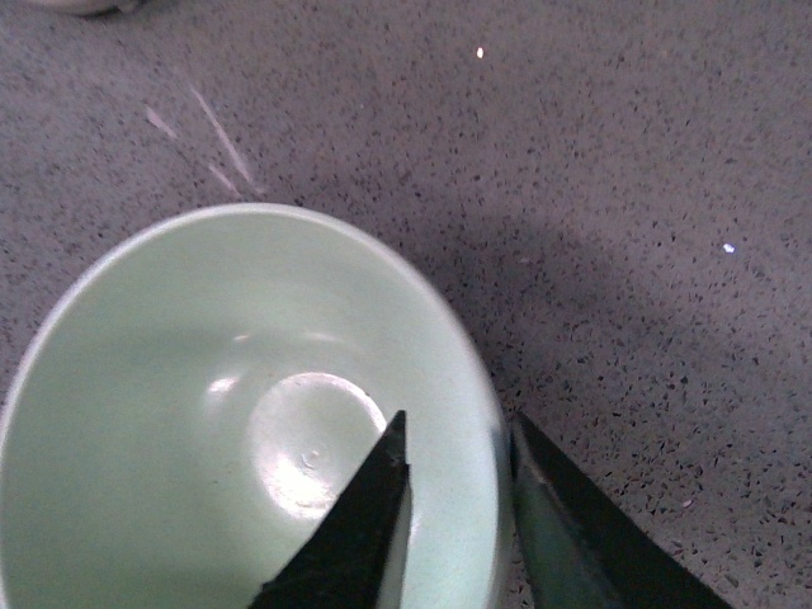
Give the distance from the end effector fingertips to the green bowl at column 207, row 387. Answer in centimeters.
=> Approx. 9.5 cm.
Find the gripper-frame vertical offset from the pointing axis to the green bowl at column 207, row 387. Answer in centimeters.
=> Down 3.3 cm.
